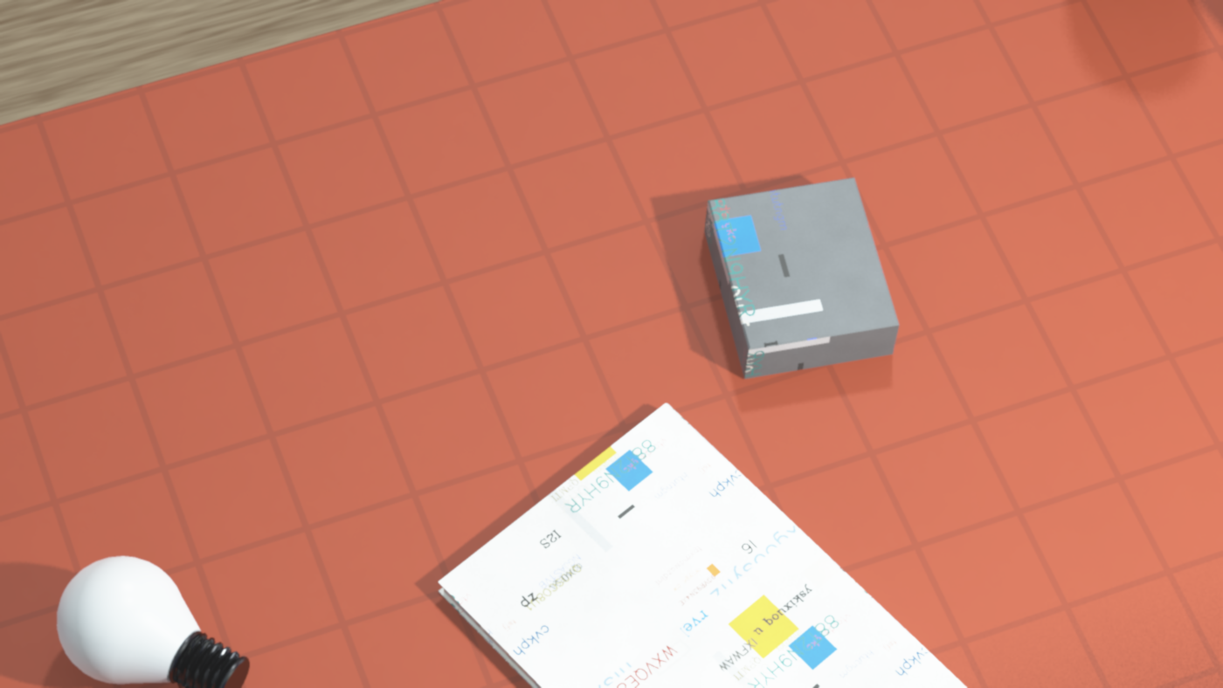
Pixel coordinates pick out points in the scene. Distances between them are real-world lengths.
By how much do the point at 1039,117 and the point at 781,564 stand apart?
11.32 inches

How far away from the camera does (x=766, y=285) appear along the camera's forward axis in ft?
4.976

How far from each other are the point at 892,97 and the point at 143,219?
0.369 meters

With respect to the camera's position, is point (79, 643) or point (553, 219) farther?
point (553, 219)

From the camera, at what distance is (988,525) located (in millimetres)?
1488

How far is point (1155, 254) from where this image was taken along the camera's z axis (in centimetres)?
156.7

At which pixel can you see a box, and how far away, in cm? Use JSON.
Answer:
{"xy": [800, 278], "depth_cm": 151.9}

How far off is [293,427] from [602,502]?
0.147 m

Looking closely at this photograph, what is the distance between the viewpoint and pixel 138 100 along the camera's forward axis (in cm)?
159.0

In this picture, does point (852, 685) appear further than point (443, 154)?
No

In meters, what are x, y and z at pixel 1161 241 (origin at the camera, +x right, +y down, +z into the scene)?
(0.264, -0.049, 1.571)

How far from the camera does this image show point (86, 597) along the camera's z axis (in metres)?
1.394

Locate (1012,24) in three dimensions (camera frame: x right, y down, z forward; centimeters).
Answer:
(20.0, -16.0, 163.5)

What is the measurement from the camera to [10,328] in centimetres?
152.1

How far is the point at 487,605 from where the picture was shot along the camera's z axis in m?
1.446

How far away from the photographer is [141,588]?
139.5cm

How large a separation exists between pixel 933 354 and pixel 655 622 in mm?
198

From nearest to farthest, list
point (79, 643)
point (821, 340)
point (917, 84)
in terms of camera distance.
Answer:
point (79, 643)
point (821, 340)
point (917, 84)
